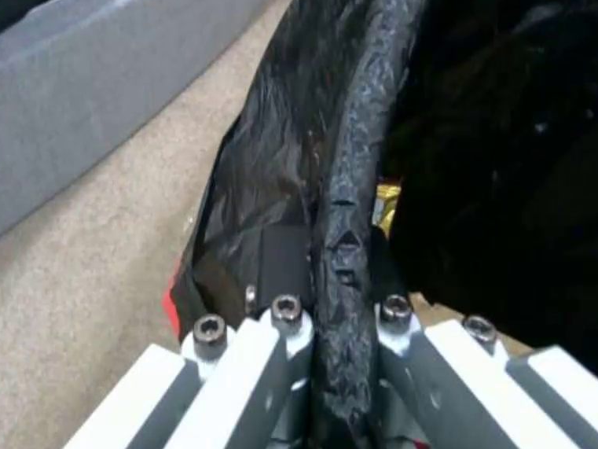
Please tell me the depth of point 109,275 as seen from the camera. (Unit: m) Round it.
=> 0.49
Please tell me the depth of point 125,327 as seen from the camera. (Unit: m) Round it.
=> 0.46
Please tell me the depth of point 9,328 as seen from the camera. (Unit: m) Round it.
=> 0.44
Please tell me the depth of point 84,1 as seen from the camera. (Unit: m) Round it.
=> 0.46
Please tell me the depth of point 45,410 as seen from the camera. (Unit: m) Round it.
=> 0.40
Please tell me the depth of point 140,148 as seen from the camera. (Unit: m) Round it.
=> 0.59
For the log: distance between point 5,185 and point 140,148, in m? Round it.
=> 0.19
i need the depth for point 5,185
(Unit: m) Round it.
=> 0.45
